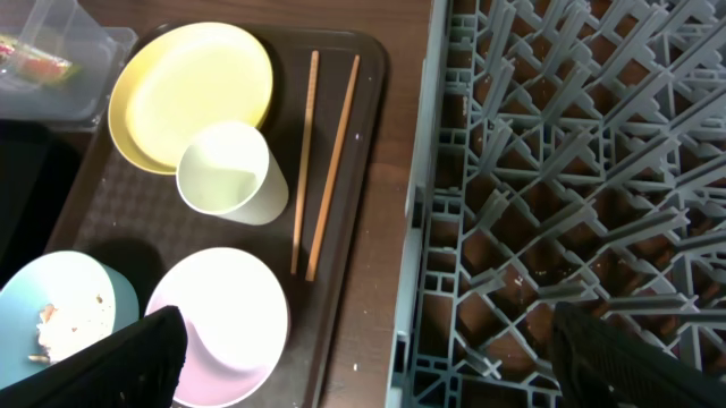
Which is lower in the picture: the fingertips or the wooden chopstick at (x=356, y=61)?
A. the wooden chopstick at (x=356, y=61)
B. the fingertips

B

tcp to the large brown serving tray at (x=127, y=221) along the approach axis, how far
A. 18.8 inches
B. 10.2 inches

B

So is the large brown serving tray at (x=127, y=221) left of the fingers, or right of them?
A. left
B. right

A

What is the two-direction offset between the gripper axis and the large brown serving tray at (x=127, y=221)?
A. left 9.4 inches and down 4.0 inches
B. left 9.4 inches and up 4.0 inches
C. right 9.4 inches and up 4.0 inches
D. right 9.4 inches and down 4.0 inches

A

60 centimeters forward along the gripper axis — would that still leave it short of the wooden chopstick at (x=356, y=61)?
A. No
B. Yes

A

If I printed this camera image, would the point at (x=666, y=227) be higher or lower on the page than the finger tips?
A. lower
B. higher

B

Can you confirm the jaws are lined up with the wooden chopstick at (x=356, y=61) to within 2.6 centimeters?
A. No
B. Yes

A

